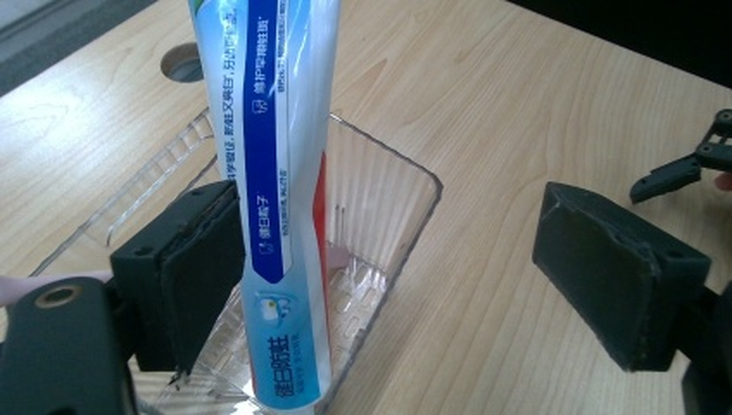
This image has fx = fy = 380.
depth of the toothpaste tube located at (282, 215)
Answer:
Close to 12.9 cm.
If I'm looking through this camera, how far away is the spot at (342, 151)?
Answer:
Looks like 16.1 cm.
By what amount is the spot at (460, 42) deeper than the spot at (551, 298)?
Answer:
Roughly 11.4 cm farther from the camera.
Please identify which of the spot at (665, 293) and the spot at (408, 137) is nearest the camera.
Answer:
The spot at (665, 293) is nearer the lens.
What distance separates the toothpaste tube located at (282, 215) from the spot at (551, 298)?
Answer:
Roughly 18.4 cm in a straight line.
